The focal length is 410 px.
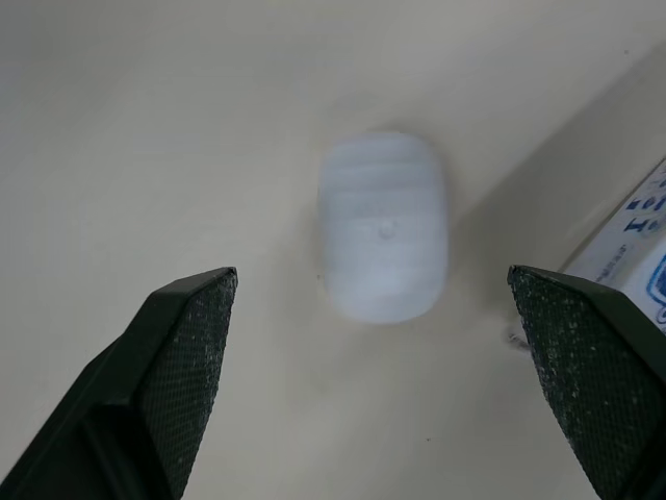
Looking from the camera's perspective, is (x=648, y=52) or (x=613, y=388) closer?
(x=613, y=388)

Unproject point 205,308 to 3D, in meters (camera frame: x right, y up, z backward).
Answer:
(-0.025, -0.011, -0.080)

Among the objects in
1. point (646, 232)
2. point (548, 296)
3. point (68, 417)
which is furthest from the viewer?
point (646, 232)

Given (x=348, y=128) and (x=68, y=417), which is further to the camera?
(x=348, y=128)

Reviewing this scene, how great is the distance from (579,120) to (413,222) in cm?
7.8

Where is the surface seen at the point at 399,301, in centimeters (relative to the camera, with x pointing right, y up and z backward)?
(2.3, -1.8, -14.6)

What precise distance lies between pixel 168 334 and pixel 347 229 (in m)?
0.092

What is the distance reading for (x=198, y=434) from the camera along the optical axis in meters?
0.076

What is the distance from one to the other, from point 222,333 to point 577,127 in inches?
5.94

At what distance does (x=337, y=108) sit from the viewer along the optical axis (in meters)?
0.154

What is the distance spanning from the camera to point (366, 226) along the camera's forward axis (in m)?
0.147

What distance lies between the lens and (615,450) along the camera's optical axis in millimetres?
65

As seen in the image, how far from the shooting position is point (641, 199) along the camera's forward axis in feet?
0.488

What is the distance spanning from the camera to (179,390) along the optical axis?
2.61 inches

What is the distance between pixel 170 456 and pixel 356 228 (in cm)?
9.9

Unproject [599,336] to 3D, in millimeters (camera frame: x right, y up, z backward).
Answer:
(45, -15, -68)

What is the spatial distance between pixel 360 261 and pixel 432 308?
0.101 ft

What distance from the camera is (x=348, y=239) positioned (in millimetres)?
148

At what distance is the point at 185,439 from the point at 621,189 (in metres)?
0.170

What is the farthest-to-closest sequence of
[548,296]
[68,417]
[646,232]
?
[646,232] > [548,296] > [68,417]

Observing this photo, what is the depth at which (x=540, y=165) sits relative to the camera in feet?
0.510

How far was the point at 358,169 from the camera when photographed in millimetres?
149

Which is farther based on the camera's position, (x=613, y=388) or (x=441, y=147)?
(x=441, y=147)
